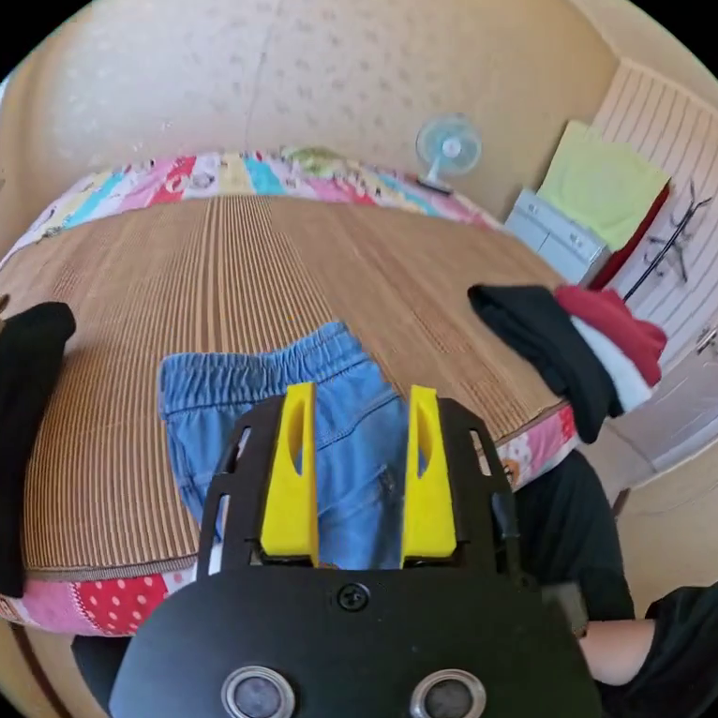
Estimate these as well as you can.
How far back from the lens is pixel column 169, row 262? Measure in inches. 15.6 inches
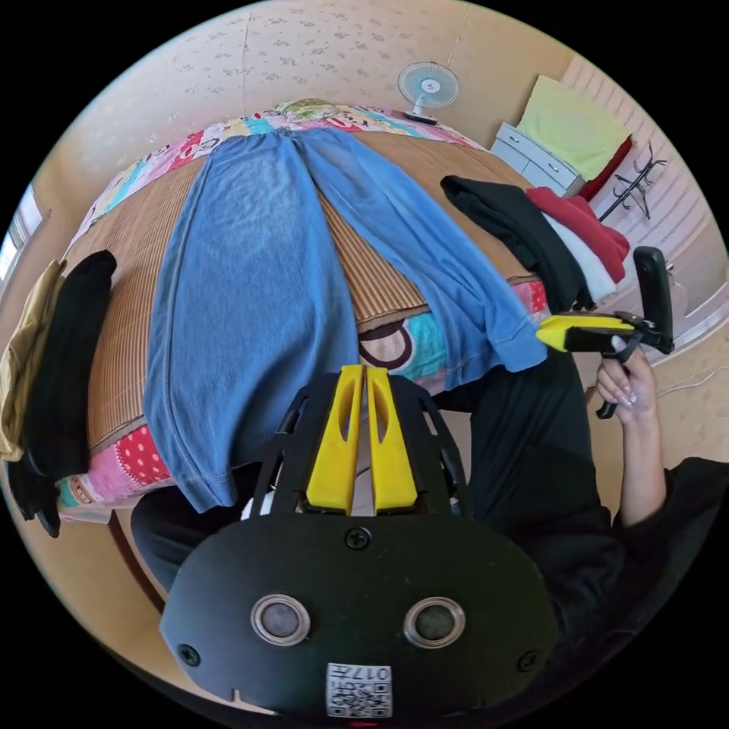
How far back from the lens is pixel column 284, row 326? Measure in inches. 8.0 inches
